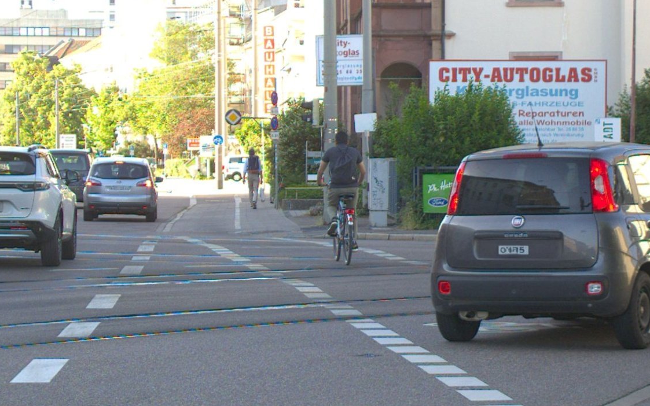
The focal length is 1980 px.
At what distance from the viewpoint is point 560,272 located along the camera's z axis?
14.0 m

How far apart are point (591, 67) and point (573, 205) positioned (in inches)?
1358

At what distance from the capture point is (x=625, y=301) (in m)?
14.0

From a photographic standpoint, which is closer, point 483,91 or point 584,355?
point 584,355

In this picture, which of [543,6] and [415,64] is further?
[415,64]

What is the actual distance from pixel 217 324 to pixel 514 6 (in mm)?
39496

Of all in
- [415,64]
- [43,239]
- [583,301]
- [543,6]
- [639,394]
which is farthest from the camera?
[415,64]

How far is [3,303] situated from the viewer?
761 inches

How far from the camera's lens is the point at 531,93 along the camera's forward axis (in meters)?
48.4

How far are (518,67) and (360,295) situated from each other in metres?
28.6

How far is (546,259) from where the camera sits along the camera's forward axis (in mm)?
14068

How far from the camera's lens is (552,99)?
48358mm

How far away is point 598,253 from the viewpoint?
14.0m

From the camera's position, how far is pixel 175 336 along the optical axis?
52.8ft

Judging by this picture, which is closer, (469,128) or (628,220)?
(628,220)

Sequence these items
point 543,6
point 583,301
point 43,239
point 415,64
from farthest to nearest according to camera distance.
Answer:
point 415,64, point 543,6, point 43,239, point 583,301

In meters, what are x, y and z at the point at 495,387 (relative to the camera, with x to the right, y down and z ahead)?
(1.06, 1.15, 12.44)

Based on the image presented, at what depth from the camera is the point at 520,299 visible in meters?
14.1

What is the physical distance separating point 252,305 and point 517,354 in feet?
16.3

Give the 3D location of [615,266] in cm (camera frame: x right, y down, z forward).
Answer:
(204, 44, 1396)

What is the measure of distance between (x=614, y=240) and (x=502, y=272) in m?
0.83

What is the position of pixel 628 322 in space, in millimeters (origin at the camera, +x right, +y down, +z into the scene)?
(2149, 839, 14119)

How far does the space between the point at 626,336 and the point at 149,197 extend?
35.7 metres
